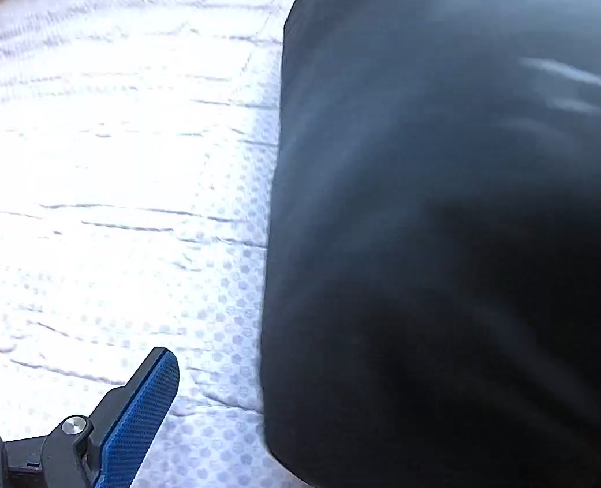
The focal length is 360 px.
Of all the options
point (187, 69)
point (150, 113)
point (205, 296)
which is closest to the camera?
point (205, 296)

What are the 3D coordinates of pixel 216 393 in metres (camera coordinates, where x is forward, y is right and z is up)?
(0.130, -0.034, -0.059)

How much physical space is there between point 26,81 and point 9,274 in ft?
0.670

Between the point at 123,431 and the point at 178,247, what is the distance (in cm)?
10.4

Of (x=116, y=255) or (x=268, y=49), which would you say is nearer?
(x=116, y=255)

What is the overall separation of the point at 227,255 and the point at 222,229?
0.015 m

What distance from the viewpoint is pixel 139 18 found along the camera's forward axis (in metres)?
0.283

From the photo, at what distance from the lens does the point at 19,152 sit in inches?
6.93

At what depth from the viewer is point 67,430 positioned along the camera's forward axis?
0.207 feet

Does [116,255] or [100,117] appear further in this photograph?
[100,117]

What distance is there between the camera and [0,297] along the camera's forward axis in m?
0.129

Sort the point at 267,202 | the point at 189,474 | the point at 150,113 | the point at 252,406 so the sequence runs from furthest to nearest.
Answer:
the point at 150,113 > the point at 267,202 > the point at 252,406 > the point at 189,474

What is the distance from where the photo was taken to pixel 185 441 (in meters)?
0.114

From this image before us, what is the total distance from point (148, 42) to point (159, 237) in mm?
213

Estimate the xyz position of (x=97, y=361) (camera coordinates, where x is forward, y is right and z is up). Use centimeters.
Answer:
(12.8, -8.7, -4.9)

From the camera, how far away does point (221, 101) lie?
22.9 centimetres

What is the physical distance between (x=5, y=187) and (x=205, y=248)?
0.140 meters

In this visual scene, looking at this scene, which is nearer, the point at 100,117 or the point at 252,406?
the point at 252,406

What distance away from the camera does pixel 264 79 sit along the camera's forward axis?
0.809ft

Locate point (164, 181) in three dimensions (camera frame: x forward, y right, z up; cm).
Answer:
(18.4, -7.5, 3.4)

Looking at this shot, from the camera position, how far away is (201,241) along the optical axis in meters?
0.167

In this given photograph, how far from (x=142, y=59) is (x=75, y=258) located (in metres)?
0.187

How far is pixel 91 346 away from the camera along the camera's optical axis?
13.1 cm
